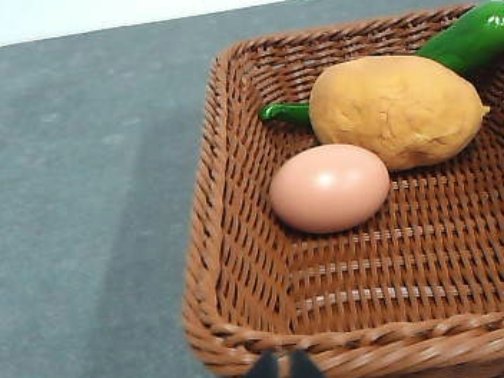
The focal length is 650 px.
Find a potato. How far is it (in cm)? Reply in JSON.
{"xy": [397, 108], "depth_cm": 33.3}
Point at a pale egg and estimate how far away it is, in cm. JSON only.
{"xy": [330, 186], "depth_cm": 31.0}
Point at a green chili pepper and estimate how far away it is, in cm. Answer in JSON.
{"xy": [468, 36], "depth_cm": 38.1}
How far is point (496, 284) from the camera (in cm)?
28.9
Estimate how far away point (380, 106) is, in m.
0.34
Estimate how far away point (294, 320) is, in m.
0.29
